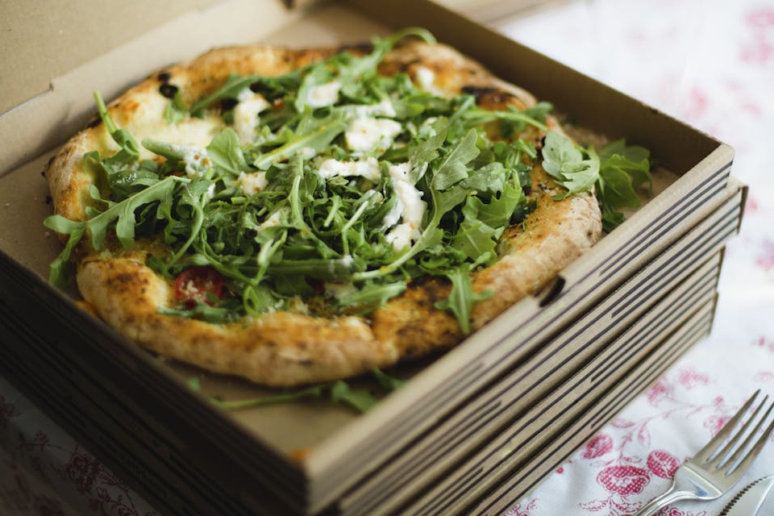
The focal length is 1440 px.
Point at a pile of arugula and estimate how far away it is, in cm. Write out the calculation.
Location: (337, 209)
Opposite edges: (48, 221), (646, 164)
Size in the image = sqrt((646 - 48)^2 + (221 - 164)^2) = 601 px
Real size: about 31.1 cm
Depth = focal length * real size / size in the image = 1440 * 31.1 / 601 = 74.5 cm
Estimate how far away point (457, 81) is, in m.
0.85
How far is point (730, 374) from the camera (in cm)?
79.2
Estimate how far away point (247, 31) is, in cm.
94.1
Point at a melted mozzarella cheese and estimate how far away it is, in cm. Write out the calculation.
Location: (404, 210)
Opposite edges: (404, 164), (404, 248)
Size in the image = 248 - 164 = 84 px
Real size: about 4.3 cm
Depth = focal length * real size / size in the image = 1440 * 4.3 / 84 = 73.7 cm
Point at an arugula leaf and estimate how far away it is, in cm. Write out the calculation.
Location: (114, 215)
Opposite edges: (59, 233), (181, 180)
Size in the image = sqrt((181 - 59)^2 + (233 - 180)^2) = 133 px
Real size: about 6.8 cm
Depth = focal length * real size / size in the image = 1440 * 6.8 / 133 = 73.6 cm
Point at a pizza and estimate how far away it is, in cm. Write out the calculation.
Location: (322, 205)
Opposite edges: (49, 225), (647, 176)
Size in the image = sqrt((647 - 49)^2 + (225 - 176)^2) = 600 px
Real size: about 30.9 cm
Depth = focal length * real size / size in the image = 1440 * 30.9 / 600 = 74.2 cm
